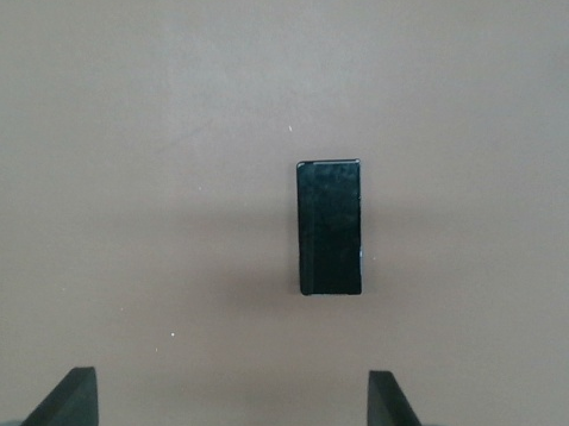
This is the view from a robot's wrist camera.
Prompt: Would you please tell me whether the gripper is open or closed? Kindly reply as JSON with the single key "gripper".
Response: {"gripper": "open"}

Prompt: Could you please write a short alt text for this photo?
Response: A dark, glossy rectangular object lies on a plain surface, with two gripper fingertips at the bottom edge.

Prompt: Give the straight-line distance between the point at pixel column 329, row 229 and the tool tip. Answer in mm. Leave out the unit.
Response: 379

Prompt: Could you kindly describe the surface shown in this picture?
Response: A plain, smooth greyish-beige surface

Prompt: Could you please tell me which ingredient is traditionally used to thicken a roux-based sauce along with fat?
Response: Wheat flour

